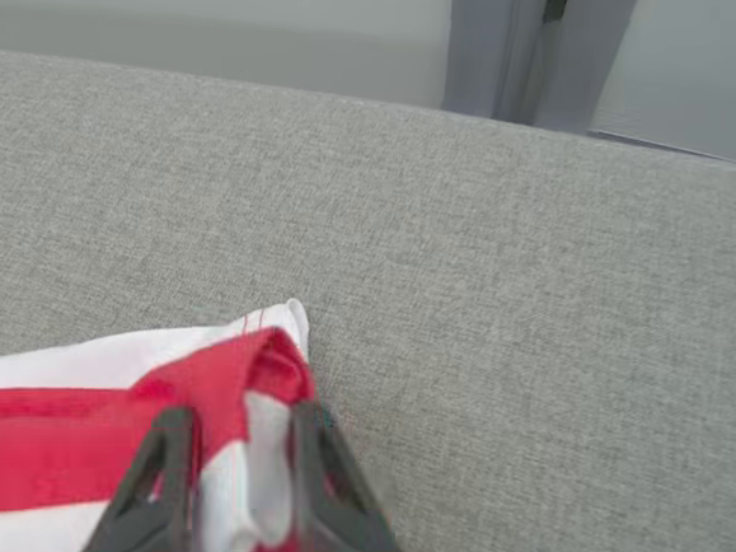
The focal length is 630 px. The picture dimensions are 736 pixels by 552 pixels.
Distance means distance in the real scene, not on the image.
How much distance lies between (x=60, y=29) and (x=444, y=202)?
0.516 metres

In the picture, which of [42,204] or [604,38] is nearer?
[42,204]

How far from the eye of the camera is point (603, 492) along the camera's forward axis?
0.624ft

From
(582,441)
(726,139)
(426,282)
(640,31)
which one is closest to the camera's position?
(582,441)

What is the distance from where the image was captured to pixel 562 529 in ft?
0.602

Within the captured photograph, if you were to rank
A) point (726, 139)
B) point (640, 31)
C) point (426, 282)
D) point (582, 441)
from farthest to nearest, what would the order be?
point (726, 139)
point (640, 31)
point (426, 282)
point (582, 441)

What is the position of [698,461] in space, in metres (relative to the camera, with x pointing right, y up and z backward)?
(0.092, -0.053, -0.197)

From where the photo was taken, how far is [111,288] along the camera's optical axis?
21.3 cm

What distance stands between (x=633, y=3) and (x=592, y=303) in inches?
11.82

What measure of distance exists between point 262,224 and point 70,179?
8.2 cm

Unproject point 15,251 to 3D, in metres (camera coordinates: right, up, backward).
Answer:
(-0.131, 0.010, -0.219)

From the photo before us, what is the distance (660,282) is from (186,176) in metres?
0.167

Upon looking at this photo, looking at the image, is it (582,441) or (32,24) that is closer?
(582,441)

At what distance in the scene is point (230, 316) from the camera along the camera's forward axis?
21.0 cm

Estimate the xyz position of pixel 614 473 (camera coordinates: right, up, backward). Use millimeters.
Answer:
(68, -56, -193)

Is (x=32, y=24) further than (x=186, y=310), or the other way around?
(x=32, y=24)

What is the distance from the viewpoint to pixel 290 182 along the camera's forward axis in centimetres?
24.1

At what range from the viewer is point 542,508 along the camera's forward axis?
0.186m

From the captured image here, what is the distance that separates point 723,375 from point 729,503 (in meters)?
0.038

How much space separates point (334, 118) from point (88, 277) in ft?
0.354

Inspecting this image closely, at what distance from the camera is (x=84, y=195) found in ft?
0.770

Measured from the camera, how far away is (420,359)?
207 millimetres

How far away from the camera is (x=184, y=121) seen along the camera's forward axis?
25.6cm
